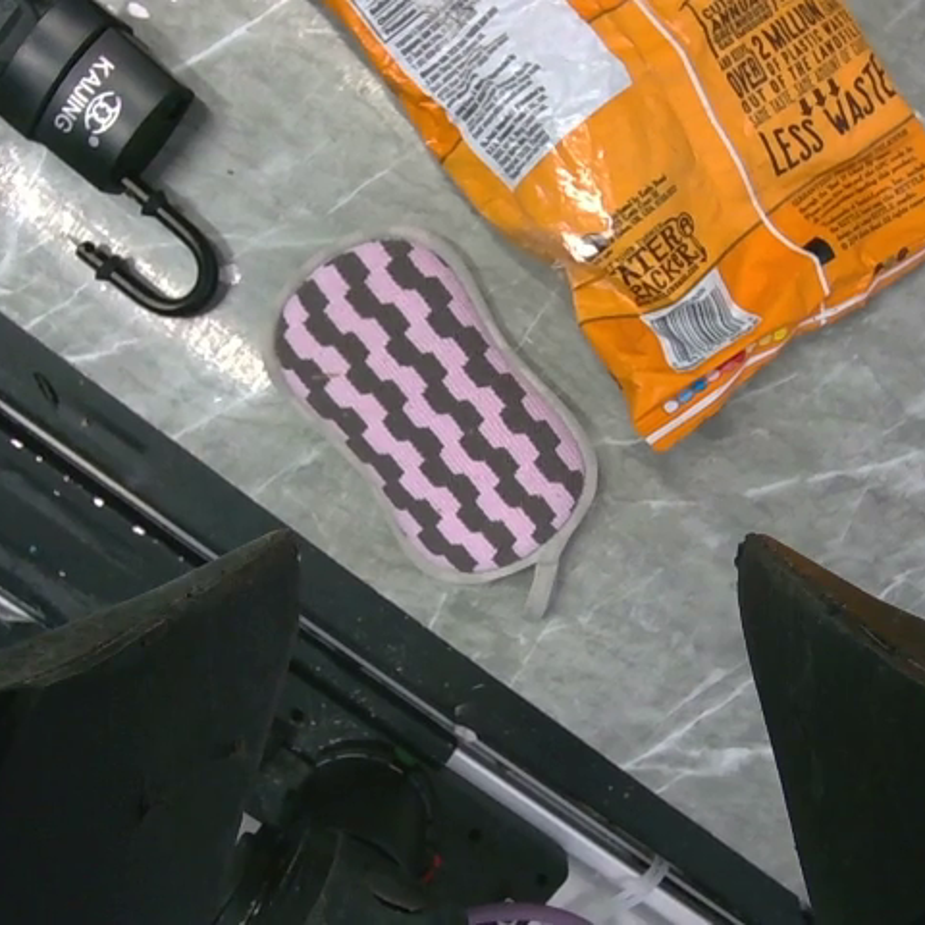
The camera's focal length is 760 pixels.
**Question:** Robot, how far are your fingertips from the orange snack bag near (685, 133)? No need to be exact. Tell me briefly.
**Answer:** roughly 8 inches

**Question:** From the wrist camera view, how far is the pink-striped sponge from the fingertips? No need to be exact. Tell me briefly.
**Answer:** roughly 7 inches

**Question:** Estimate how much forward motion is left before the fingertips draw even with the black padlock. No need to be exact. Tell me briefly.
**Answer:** Roughly 8 inches ahead of the tips.

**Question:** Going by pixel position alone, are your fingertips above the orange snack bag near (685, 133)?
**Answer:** No.

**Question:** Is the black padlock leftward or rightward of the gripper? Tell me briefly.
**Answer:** Should be left.

